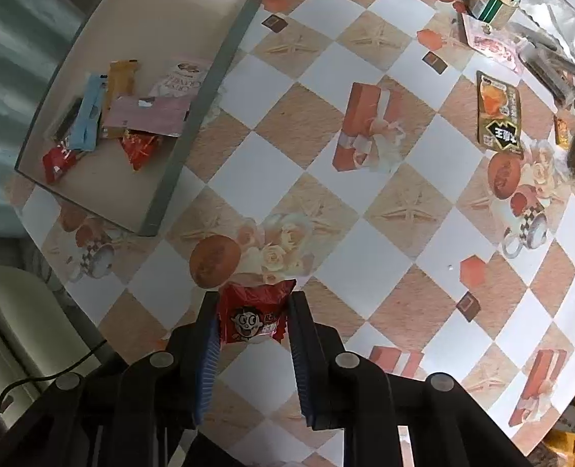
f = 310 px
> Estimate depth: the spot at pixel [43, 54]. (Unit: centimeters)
The camera is 51.2 centimeters from the spot at pixel [43, 54].
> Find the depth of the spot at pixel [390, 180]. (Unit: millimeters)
It's about 263 millimeters away.
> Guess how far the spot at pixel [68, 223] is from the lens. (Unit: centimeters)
About 27.6 centimeters from the camera.
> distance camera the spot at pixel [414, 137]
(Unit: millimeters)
About 264 millimeters.
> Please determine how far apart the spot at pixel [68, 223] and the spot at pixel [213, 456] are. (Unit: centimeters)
About 29.2 centimeters, straight-line.
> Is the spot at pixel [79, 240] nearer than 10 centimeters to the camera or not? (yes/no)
no
